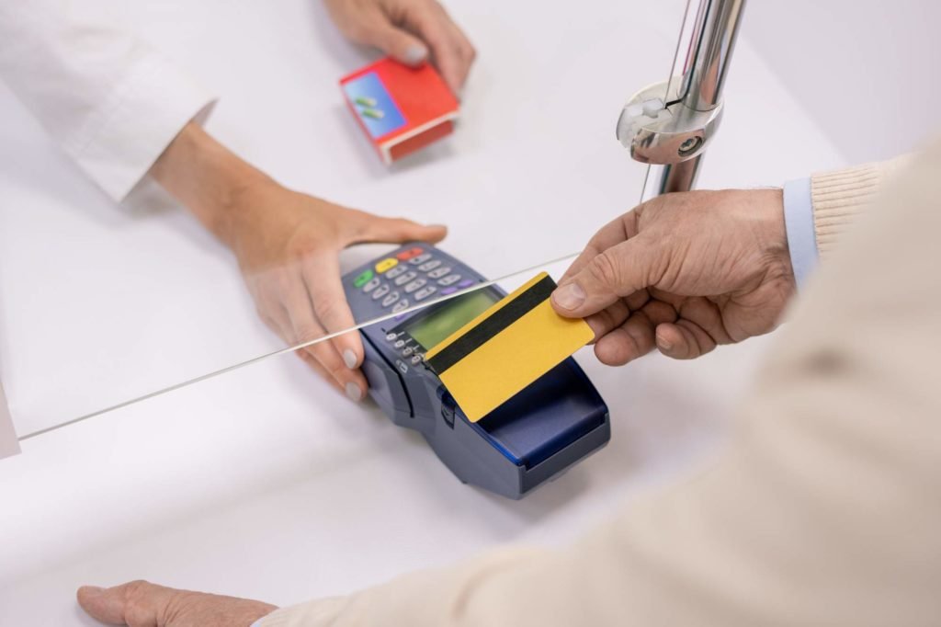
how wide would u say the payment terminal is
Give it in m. Approx. 0.101 metres.
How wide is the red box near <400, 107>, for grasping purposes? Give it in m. Approx. 0.074 metres.
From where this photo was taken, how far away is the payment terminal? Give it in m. Approx. 0.890 metres.
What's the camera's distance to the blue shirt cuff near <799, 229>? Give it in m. Approx. 0.856 metres.
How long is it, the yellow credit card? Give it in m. Approx. 0.087 metres.
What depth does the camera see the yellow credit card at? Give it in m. Approx. 0.840 metres.
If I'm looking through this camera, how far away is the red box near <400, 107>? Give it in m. Approx. 0.871 metres.
